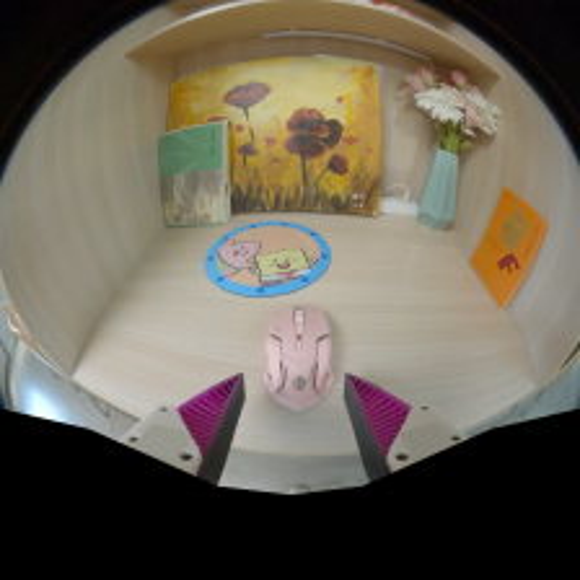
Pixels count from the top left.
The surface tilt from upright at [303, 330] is 79 deg.
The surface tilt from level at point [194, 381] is 0 deg.
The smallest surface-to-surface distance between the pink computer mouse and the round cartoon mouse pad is 6.2 centimetres.
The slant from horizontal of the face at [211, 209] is 76 deg.
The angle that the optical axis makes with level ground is 44 deg.
